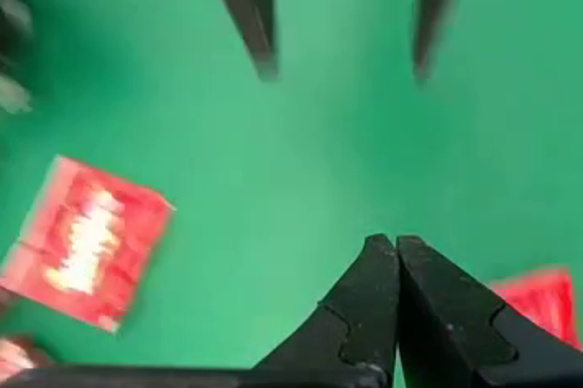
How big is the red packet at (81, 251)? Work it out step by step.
Actual span ≈ 8.5 cm
Endpoints: (56, 310), (115, 176)
Span in pixels = √((115 - 56)² + (310 - 176)²) = 146 px
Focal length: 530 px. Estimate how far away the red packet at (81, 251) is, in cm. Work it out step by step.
Depth = focal length × actual span / span in pixels = 530 × 8.5 / 146 = 30.9 cm
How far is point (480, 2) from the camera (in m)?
0.324
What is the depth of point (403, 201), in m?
0.308
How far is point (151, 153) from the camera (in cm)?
33.0
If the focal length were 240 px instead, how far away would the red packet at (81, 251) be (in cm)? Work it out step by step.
Depth = focal length × actual span / span in pixels = 240 × 8.5 / 146 = 14.0 cm
